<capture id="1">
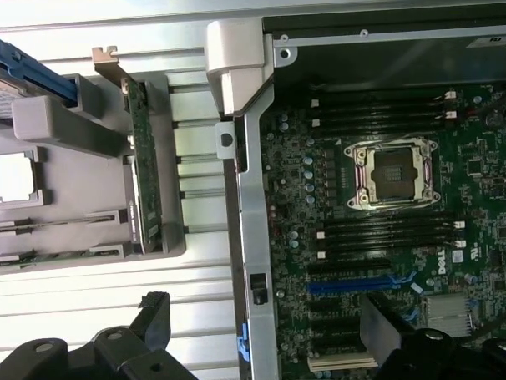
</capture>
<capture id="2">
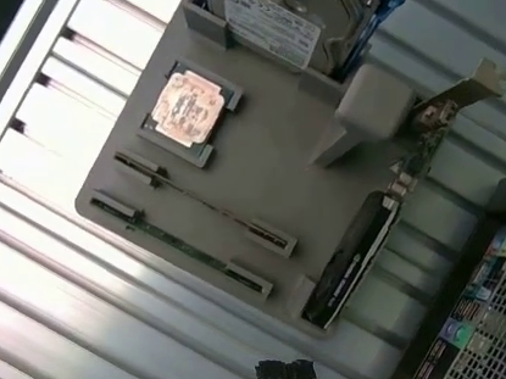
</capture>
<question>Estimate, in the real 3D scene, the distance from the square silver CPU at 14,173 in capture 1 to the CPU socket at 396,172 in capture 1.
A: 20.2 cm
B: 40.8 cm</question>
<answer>B: 40.8 cm</answer>
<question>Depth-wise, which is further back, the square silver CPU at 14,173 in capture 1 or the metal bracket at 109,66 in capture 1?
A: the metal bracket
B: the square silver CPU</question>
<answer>B: the square silver CPU</answer>
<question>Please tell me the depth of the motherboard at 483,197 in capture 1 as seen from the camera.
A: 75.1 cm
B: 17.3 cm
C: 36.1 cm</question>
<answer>C: 36.1 cm</answer>
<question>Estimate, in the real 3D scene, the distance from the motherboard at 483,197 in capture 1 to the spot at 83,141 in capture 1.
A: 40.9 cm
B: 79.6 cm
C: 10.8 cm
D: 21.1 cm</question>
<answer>A: 40.9 cm</answer>
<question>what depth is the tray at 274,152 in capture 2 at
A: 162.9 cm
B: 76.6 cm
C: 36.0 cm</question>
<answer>C: 36.0 cm</answer>
